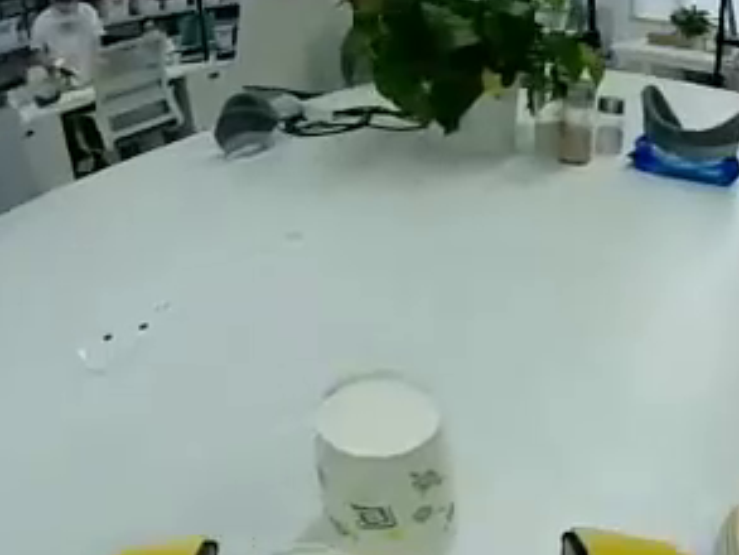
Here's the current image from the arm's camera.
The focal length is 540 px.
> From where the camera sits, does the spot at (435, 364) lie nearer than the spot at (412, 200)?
yes
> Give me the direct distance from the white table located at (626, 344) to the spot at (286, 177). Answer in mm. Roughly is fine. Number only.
541
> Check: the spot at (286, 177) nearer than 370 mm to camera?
no
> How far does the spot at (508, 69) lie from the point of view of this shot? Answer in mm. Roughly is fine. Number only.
700
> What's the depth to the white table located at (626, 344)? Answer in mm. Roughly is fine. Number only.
364
